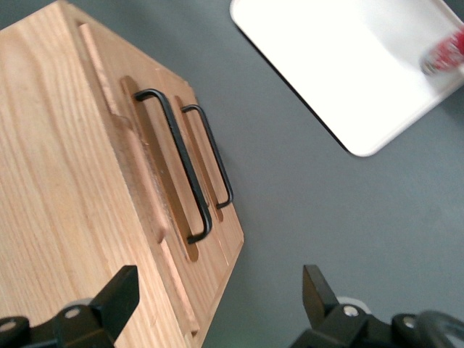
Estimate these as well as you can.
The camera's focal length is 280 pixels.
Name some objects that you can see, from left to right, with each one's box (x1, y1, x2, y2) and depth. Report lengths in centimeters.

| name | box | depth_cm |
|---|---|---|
| wooden cabinet | [0, 1, 243, 347] | 23.4 |
| white tray | [231, 0, 464, 157] | 50.1 |
| red can | [420, 27, 464, 75] | 40.6 |

